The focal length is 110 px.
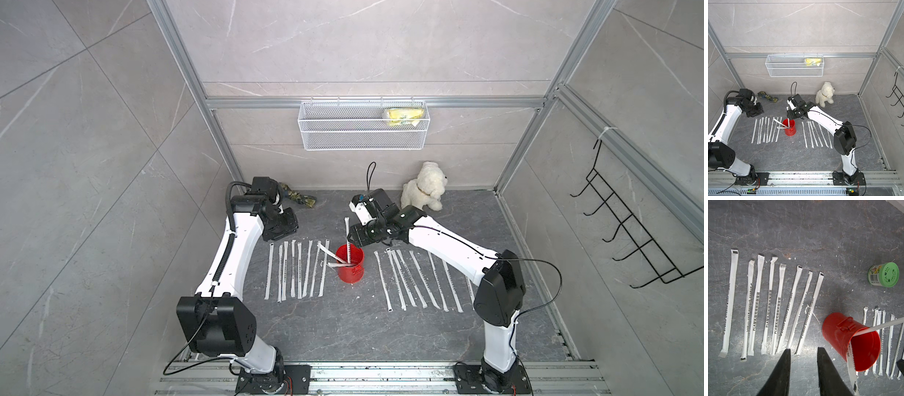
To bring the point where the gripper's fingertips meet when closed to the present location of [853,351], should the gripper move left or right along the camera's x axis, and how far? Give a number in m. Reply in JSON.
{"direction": "right", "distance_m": 0.123}

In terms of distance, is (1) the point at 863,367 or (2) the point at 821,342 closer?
(1) the point at 863,367

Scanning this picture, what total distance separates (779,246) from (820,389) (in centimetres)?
27.3

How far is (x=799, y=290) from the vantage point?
0.30 metres

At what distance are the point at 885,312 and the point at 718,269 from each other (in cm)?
52.6

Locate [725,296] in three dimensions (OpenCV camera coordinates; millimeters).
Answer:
(-185, -3, 249)

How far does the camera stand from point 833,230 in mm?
306

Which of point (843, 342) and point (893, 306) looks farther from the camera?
point (893, 306)

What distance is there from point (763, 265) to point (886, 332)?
18.80 inches

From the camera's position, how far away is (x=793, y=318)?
30.4cm

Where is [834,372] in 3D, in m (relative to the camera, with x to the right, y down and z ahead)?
(0.018, 0.044, 0.070)

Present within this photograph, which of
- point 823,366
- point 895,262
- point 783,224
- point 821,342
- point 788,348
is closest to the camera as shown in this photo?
point 823,366

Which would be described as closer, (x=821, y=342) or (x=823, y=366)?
(x=823, y=366)

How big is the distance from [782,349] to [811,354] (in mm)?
90

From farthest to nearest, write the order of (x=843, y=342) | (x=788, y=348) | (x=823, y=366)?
(x=788, y=348), (x=843, y=342), (x=823, y=366)

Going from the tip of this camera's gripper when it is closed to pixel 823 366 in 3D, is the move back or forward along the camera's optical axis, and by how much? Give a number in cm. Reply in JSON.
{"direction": "back", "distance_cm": 1.9}

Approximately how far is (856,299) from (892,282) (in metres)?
0.11

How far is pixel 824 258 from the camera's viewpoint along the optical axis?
309 mm

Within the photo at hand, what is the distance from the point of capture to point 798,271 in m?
0.28

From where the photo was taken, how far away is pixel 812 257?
298 mm

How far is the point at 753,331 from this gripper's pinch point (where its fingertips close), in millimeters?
221

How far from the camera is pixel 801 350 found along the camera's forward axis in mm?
324

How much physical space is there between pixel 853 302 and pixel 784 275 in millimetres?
233

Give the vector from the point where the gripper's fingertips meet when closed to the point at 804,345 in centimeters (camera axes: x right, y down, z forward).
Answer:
(-0.5, 8.0, 22.7)

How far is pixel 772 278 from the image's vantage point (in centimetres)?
26.9

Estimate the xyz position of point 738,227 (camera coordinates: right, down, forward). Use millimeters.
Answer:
(-151, -148, 239)

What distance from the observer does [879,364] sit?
0.43 metres
